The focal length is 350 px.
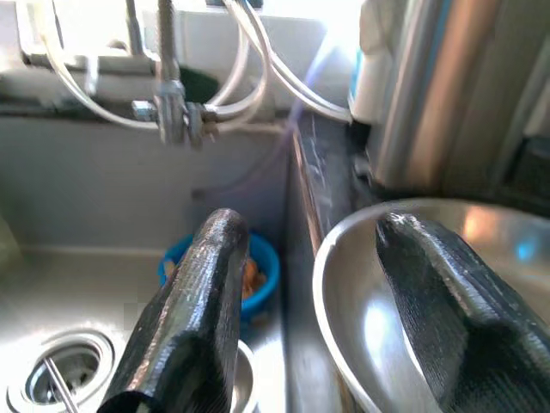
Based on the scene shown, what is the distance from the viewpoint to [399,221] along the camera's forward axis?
0.09m

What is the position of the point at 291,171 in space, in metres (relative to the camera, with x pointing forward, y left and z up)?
(0.415, -0.018, 0.036)

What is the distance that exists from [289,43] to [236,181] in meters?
0.20

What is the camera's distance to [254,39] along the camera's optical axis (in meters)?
0.32

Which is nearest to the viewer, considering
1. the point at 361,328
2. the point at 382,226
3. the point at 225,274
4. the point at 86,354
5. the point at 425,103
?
the point at 225,274

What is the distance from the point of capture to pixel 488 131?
0.27 metres

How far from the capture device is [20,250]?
0.54 meters

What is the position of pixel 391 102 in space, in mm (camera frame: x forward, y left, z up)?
(285, -95, 82)

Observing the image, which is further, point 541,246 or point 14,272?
point 14,272

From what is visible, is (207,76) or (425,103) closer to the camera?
(425,103)

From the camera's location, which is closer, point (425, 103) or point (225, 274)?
point (225, 274)

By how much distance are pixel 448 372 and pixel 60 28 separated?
524mm

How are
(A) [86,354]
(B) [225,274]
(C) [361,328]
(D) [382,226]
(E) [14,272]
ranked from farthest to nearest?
(E) [14,272], (A) [86,354], (C) [361,328], (D) [382,226], (B) [225,274]

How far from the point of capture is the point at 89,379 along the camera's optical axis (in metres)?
0.41

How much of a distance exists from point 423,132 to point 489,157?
57 millimetres

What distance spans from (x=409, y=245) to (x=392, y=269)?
13 millimetres

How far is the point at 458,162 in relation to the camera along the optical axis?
0.28m

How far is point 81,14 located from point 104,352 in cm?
42.4

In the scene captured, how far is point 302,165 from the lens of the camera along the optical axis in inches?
13.88

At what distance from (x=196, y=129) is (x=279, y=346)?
277 mm

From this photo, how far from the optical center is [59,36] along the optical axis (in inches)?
16.41

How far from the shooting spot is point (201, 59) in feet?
1.47

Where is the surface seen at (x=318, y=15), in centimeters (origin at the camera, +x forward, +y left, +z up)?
(43.0, -5.2, 23.5)
